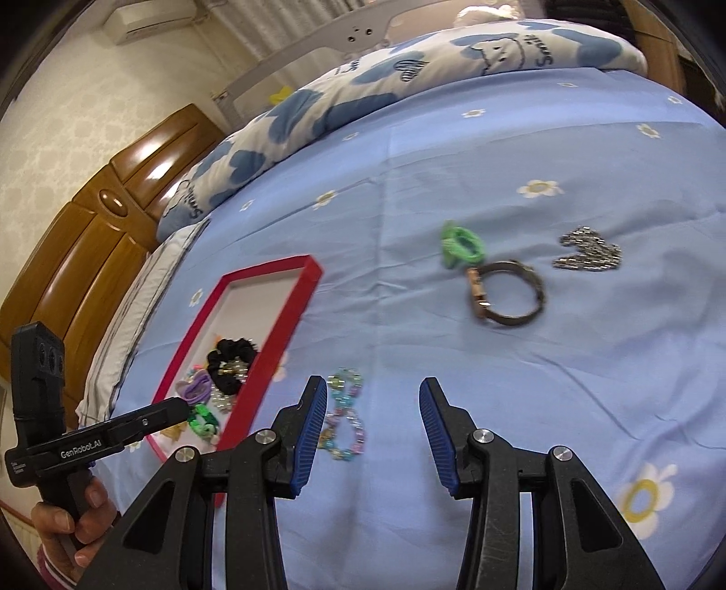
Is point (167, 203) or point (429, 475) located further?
point (167, 203)

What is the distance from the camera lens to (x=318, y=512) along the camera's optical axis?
156mm

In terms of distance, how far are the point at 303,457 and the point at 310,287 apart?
0.242m

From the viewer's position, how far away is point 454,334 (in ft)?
0.657

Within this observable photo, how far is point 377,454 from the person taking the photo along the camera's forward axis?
0.170 m

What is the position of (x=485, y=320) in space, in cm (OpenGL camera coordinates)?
(8.7, -0.6, -19.4)

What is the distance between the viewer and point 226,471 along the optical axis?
6.6cm

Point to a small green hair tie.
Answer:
(462, 244)

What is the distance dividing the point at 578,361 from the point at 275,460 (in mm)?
176

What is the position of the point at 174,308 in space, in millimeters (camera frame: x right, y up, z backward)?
(-443, 8, -528)

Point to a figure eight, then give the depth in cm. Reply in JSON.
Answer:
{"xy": [346, 420], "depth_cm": 19.6}

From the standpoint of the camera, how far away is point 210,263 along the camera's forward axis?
0.552m

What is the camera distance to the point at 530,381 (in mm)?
151

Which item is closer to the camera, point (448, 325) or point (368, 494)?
point (368, 494)

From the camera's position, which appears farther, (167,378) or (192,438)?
(167,378)

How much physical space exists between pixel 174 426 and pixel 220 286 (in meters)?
0.237

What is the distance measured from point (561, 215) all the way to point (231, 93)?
1855mm

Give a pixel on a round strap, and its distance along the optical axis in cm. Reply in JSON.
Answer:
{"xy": [508, 293], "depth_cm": 19.7}

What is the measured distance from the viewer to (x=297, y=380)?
9.56 inches

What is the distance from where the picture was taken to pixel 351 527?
14.1 centimetres
